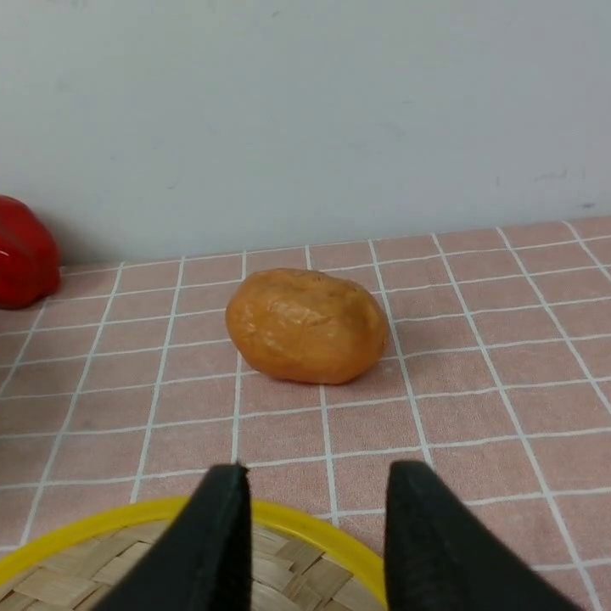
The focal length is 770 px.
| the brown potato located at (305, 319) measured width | 5.6 cm |
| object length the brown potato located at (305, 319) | 8.4 cm |
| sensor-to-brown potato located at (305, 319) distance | 36.8 cm |
